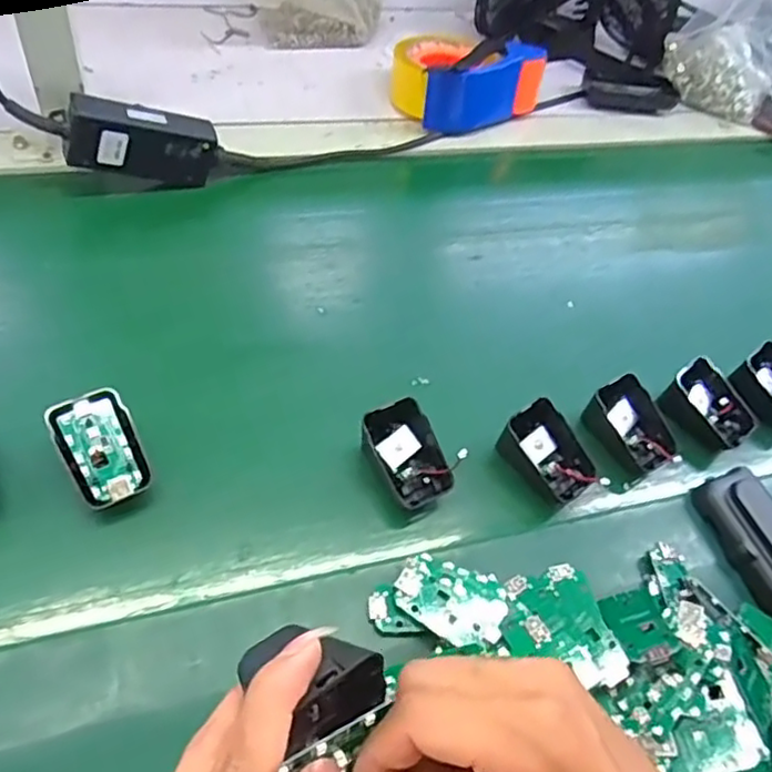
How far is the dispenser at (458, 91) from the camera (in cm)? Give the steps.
Opposite edges: (390, 83), (539, 90)
True size ≈ 15.7 cm
Size in the image = √((539 − 390)² + (90 − 83)²) = 149 px
Focal length ≈ 690 px
Distance = focal length × true size / size in the image = 690 × 15.7 / 149 = 72.7 cm
